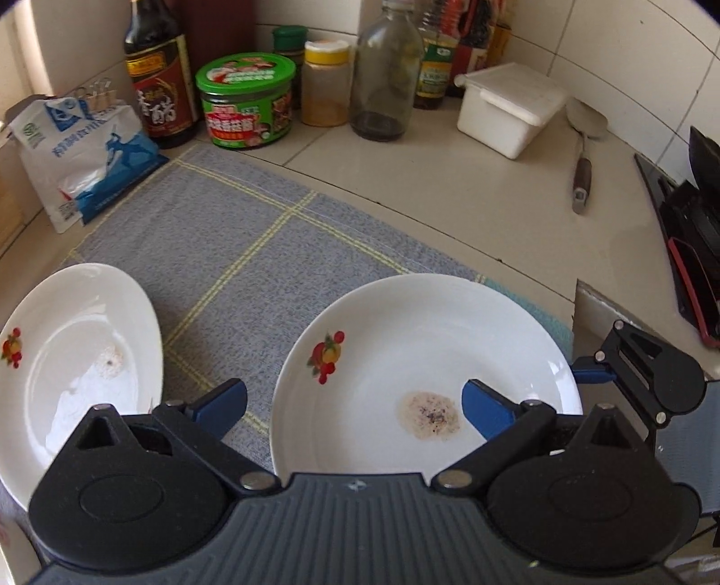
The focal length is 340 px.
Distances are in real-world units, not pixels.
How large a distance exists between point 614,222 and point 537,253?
7.13 inches

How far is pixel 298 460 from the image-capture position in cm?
15.2

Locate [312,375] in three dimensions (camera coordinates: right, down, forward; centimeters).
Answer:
(-2.4, 4.0, 17.9)

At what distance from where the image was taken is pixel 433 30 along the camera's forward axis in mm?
303

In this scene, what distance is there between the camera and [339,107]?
0.331m

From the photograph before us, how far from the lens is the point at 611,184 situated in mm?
377

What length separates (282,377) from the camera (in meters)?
0.163

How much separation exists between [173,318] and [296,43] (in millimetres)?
315

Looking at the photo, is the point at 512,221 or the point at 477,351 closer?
the point at 477,351

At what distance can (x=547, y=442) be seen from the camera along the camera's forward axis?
0.267 feet

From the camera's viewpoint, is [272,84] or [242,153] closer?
[272,84]

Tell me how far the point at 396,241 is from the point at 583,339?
19.7 cm

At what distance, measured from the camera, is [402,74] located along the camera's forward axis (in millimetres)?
269

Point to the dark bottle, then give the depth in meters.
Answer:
(157, 90), 0.248 meters

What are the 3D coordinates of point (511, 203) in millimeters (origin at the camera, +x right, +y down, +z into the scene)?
(159, -100, 306)

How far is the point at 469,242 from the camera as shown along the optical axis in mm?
270

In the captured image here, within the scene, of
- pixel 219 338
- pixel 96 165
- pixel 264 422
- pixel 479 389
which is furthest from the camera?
pixel 96 165

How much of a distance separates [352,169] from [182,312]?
20.3 centimetres
